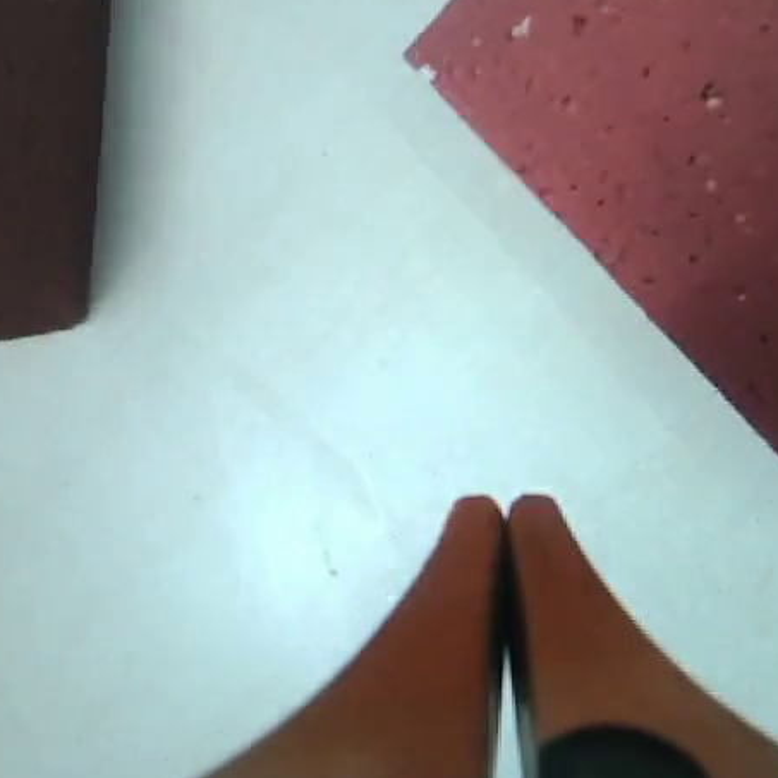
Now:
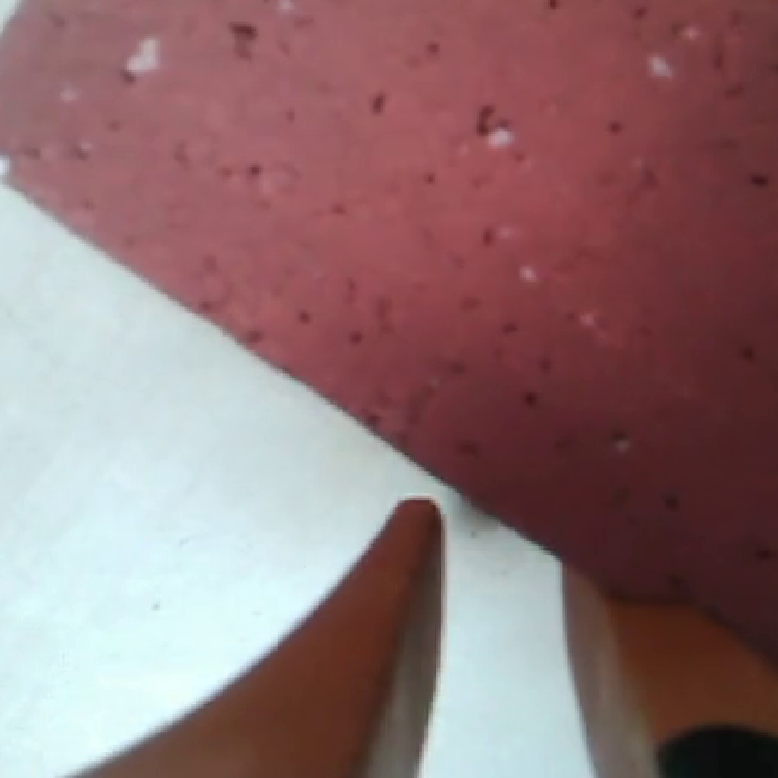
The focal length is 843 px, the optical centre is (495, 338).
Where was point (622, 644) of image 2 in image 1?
on the gripper
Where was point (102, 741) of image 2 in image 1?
on the gripper
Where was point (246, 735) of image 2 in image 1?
on the gripper
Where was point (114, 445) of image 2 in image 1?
out of view
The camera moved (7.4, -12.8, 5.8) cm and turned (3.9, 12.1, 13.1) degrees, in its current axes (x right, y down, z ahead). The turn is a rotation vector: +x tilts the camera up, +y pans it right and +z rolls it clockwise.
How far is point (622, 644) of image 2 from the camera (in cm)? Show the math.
In image 1: it moves with the camera, so can't triangulate
Depth by eye ≈ 8.5 cm
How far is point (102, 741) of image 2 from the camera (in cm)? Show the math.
In image 1: it moves with the camera, so can't triangulate
Depth by eye ≈ 6.4 cm
